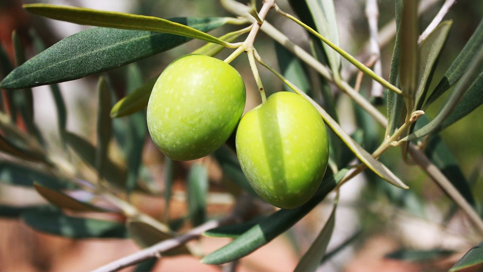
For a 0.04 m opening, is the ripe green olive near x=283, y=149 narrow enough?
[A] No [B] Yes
B
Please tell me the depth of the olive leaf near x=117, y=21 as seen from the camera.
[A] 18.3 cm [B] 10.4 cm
B
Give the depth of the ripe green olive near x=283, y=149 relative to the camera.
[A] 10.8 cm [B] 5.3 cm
A
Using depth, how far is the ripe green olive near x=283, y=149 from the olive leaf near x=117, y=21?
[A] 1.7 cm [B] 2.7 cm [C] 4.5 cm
C
